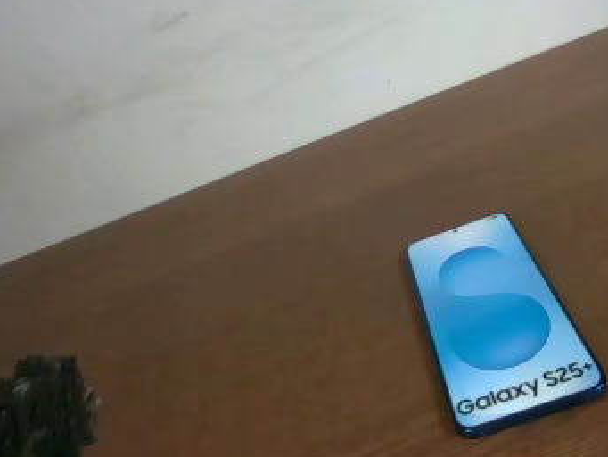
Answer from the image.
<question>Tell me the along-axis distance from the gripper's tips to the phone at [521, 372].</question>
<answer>14.9 cm or so.</answer>
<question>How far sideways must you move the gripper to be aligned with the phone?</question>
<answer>Looks like 7.6 cm to the right.</answer>
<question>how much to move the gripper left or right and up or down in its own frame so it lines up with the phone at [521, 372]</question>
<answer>Shift 7.6 cm to the right and 13.9 cm down.</answer>
